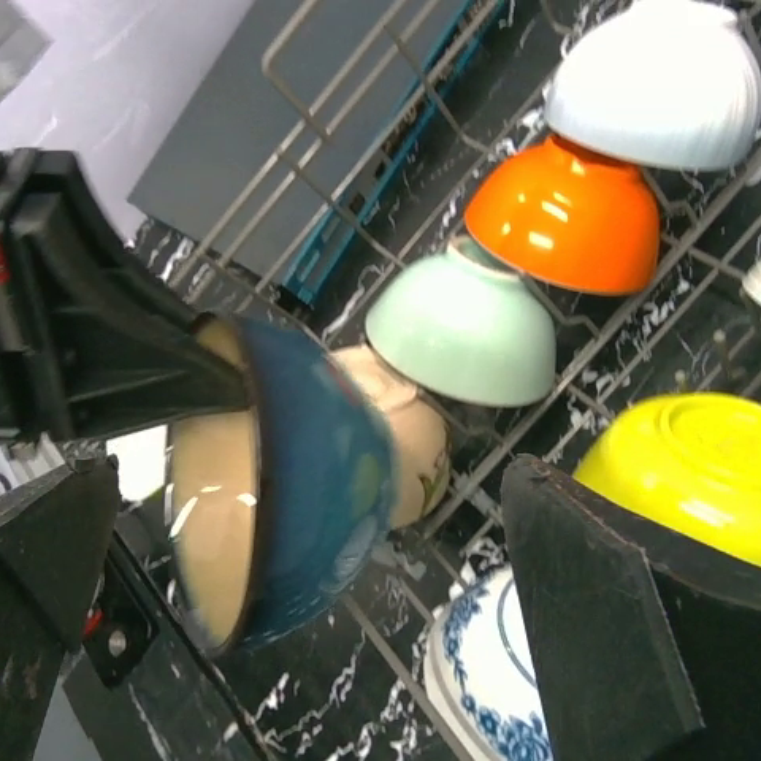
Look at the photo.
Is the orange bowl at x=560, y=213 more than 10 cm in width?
No.
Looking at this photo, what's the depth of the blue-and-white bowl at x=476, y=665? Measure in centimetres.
28 cm from the camera.
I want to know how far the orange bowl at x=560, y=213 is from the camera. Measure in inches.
Looks like 14 in.
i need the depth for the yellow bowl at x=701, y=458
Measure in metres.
Its depth is about 0.26 m.
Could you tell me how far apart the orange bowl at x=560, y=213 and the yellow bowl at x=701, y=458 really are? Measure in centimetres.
They're about 16 cm apart.
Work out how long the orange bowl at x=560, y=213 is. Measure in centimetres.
Probably 11 cm.
